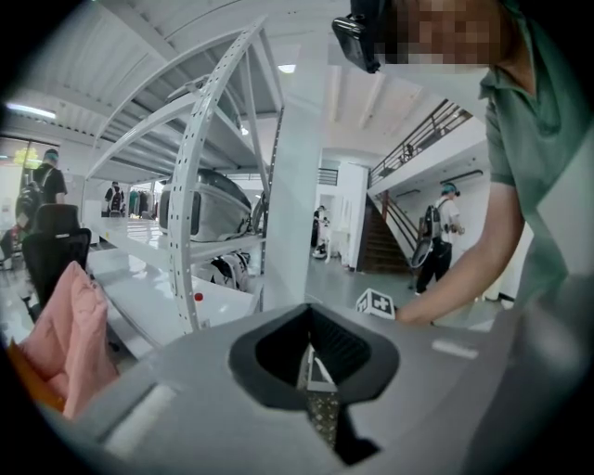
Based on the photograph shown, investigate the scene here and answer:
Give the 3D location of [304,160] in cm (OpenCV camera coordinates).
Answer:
(1.3, -36.1, 60.2)

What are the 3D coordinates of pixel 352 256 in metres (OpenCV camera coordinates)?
(1.005, 0.391, 2.690)

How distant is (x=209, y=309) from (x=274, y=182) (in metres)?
0.655

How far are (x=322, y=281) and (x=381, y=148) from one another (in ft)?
25.369

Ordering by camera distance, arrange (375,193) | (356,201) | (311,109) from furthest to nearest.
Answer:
(375,193) > (356,201) > (311,109)

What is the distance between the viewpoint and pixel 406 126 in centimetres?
481.4

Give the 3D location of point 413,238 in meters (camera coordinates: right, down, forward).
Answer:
(2.848, 0.046, 3.010)

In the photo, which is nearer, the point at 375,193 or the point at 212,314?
the point at 212,314

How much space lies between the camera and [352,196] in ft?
10.435

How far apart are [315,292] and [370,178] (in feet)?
23.392

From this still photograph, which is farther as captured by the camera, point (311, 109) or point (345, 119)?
point (345, 119)

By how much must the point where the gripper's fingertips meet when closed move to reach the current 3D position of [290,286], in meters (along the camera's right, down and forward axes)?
(-0.067, 0.188, 0.549)

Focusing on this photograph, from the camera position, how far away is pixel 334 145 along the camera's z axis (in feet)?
21.050

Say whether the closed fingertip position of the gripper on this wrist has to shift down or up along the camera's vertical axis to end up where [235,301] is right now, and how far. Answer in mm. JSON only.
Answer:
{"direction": "down", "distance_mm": 270}

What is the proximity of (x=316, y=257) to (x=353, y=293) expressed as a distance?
1.813m

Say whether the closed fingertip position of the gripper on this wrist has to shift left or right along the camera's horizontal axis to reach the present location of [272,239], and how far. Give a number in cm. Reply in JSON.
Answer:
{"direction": "left", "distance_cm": 14.8}

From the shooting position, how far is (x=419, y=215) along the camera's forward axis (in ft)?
13.025

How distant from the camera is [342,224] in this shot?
3796 millimetres

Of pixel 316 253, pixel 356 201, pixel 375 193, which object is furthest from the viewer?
pixel 375 193

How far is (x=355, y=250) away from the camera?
2663 mm

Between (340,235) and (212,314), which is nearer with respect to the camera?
(212,314)

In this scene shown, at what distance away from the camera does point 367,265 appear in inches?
109.79

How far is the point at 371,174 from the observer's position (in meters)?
6.547

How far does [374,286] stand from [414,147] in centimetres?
466.6

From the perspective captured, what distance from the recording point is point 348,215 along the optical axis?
3302mm

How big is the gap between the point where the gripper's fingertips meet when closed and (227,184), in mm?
576
